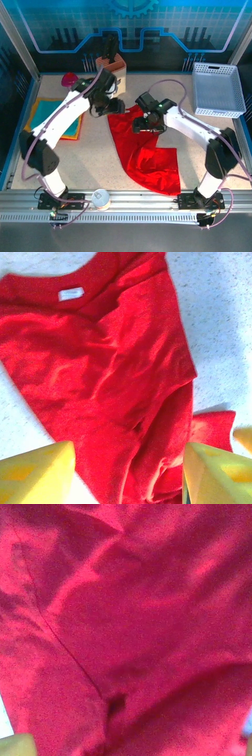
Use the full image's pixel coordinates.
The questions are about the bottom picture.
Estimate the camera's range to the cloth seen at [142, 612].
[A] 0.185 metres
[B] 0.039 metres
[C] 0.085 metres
[A] 0.185 metres
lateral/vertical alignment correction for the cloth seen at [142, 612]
Right: 0.002 metres, then up: 0.017 metres.
